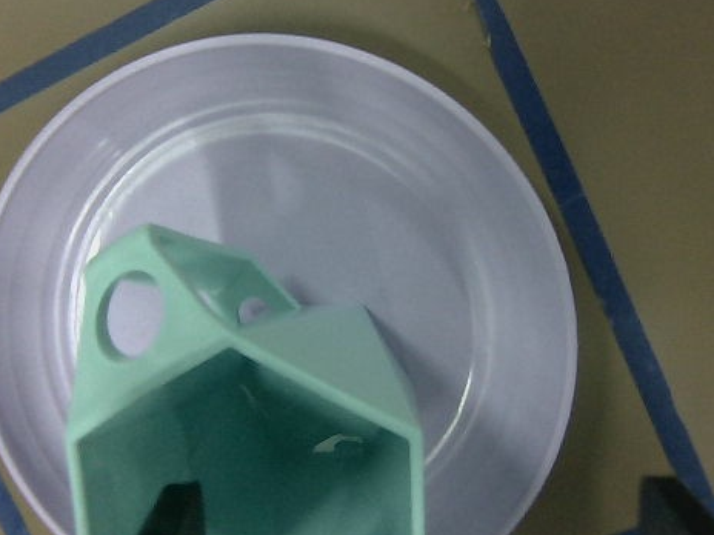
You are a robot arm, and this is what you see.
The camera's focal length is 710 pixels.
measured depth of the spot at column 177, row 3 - 24.7 cm.
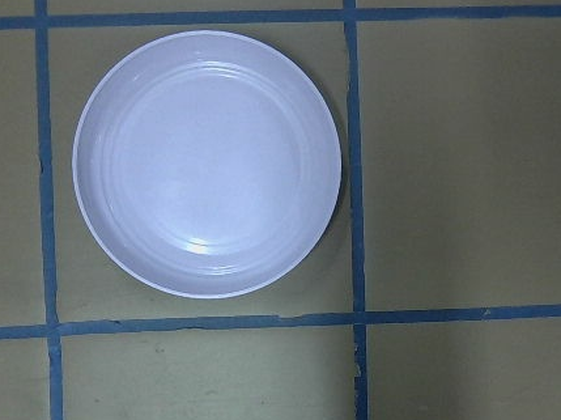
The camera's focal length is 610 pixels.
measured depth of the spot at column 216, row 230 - 48.5 cm.
